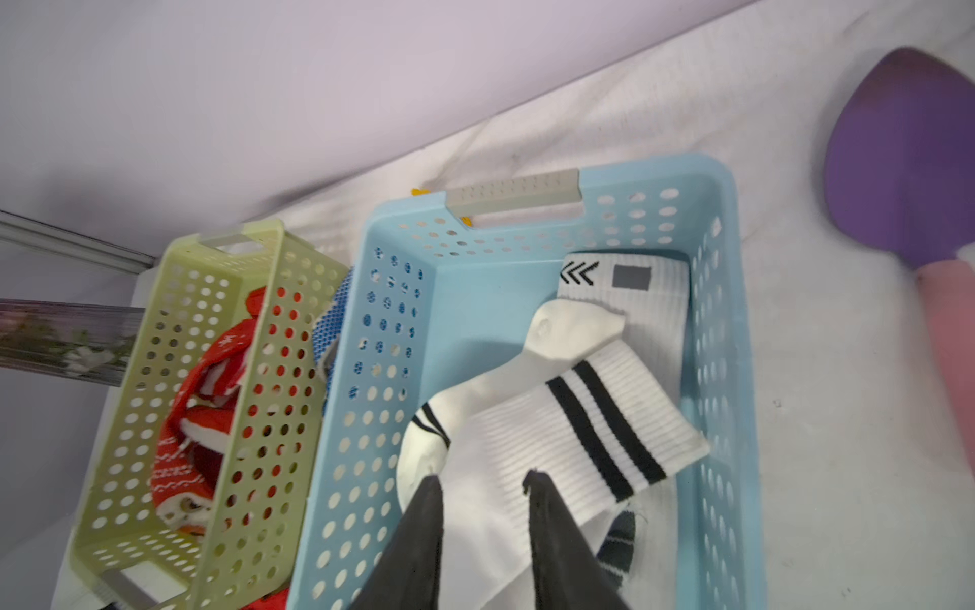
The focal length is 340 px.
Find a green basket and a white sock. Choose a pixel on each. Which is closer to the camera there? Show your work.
Green basket: pixel (231, 566), depth ≈ 25.4 cm
White sock: pixel (570, 329), depth ≈ 22.2 cm
Depths: 22.2 < 25.4
Answer: white sock
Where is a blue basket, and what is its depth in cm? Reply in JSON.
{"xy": [452, 286], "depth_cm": 28.8}
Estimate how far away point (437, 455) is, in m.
0.220
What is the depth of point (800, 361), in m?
0.182
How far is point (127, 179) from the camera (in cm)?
43.7
